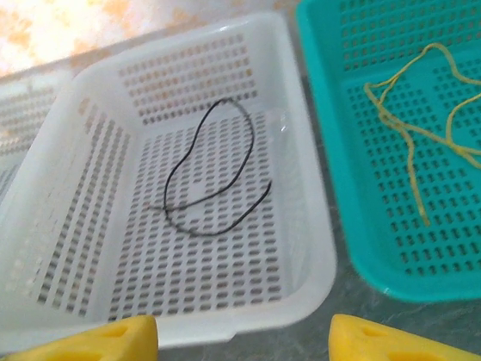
If someone blew on the teal basket at (358, 42) from the side facing the middle of the photo, which way would it drift in the image, right or left?
Options: right | left
-> right
If the photo were flipped vertically, which side would the teal basket at (358, 42) be on, right or left?
Options: right | left
-> right
